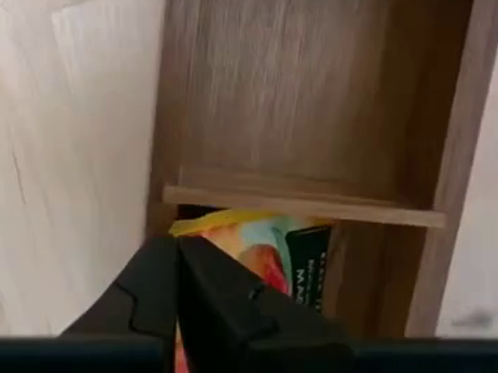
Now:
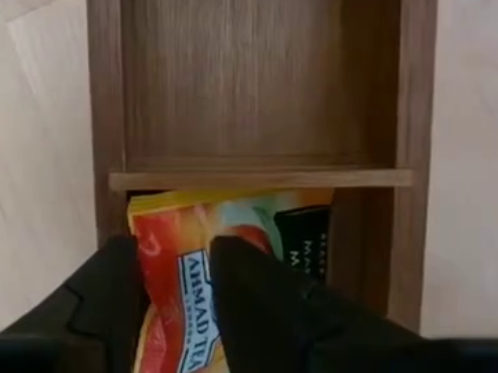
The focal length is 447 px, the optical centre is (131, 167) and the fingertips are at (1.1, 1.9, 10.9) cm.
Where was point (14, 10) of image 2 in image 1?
[60, 0]
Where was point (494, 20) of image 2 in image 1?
out of view
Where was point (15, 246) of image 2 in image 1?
[33, 235]
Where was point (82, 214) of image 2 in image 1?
[104, 212]
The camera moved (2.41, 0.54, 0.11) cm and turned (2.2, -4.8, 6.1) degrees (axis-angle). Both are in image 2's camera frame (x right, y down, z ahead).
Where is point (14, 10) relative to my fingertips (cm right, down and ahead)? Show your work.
Same point in image 1: (60, 0)
Lens distortion: small
Corrected for the turn = (60, 0) rotated by (-2.2, 4.8, -6.1) degrees = (83, 27)
Parallax in x = 83 - 14 = 69 px
Pixels from centre = 83 - 131 = -48 px
Depth = (focal length * move right - pixels from centre * move ahead) / parallax = (447 * 2.41 - (-48) * 0.11) / 69 = (1077.27 - (-5.28)) / 69 = 1082.55 / 69 = 15.7 cm
Right of the camera = (x - centre x) * depth / focal length = (14 - 131) * 15.7 / 447 = -4.1 cm
Down from the camera = (y - centre y) * depth / focal length = (10 - 167) * 15.7 / 447 = -5.5 cm
From the fingertips = (right, down, depth) - fingertips = (-4.1, -5.5, 15.7) - (1.1, 1.9, 10.9) = (-5.2, -7.4, 4.8) cm
Between the fingers? no
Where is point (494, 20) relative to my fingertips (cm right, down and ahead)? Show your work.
Same point in image 1: out of view, so can't triangulate
Estimated depth: about 13.8 cm
Right of the camera: about 11.4 cm
Down from the camera: about -4.6 cm
From the fingertips = (right, down, depth) - fingertips = (11.4, -4.6, 13.8) - (1.1, 1.9, 10.9) = (10.3, -6.5, 2.9) cm
Between the fingers? no
